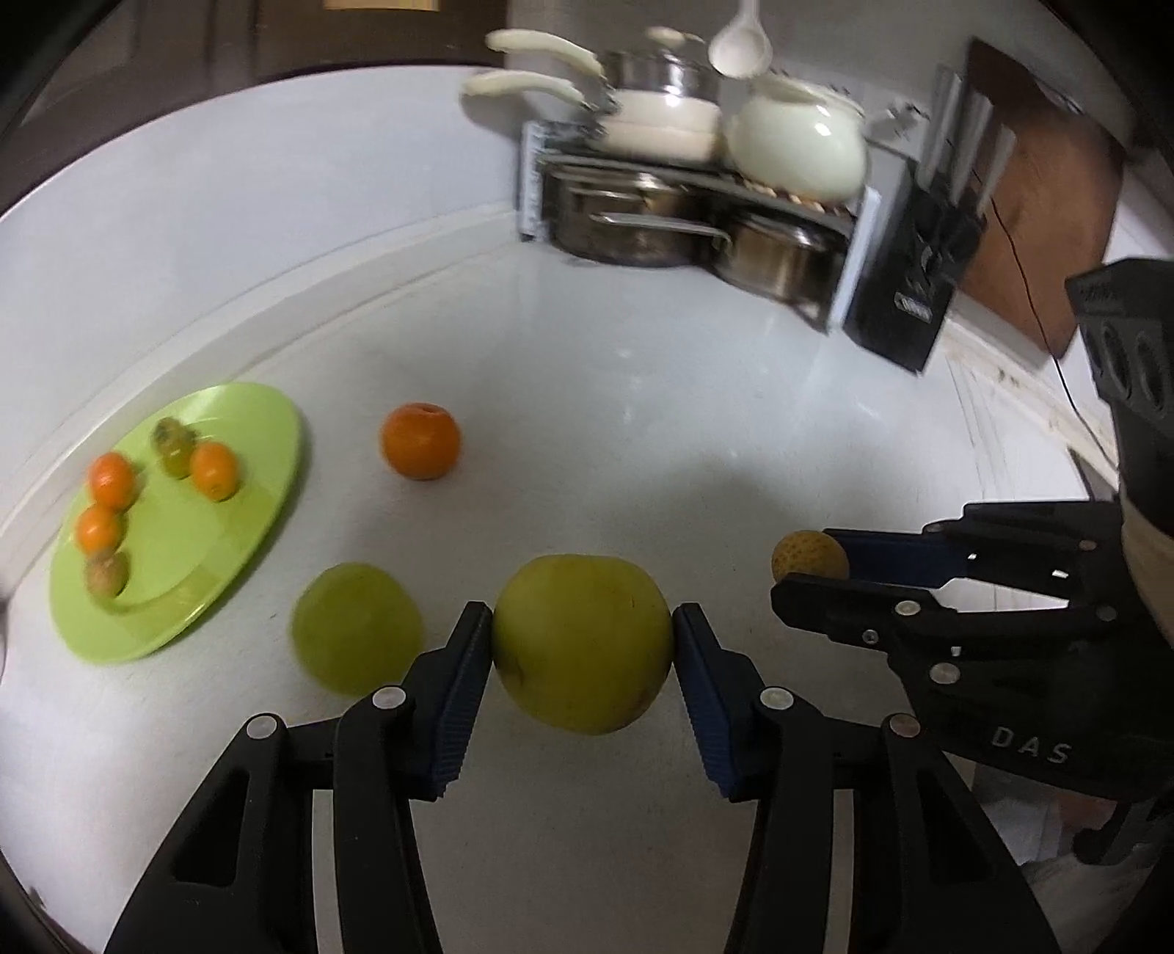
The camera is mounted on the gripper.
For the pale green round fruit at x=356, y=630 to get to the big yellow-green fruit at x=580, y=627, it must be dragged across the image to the right.
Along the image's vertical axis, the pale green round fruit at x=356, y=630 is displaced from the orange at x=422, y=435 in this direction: down.
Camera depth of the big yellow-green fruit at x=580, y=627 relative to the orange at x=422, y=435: closer.
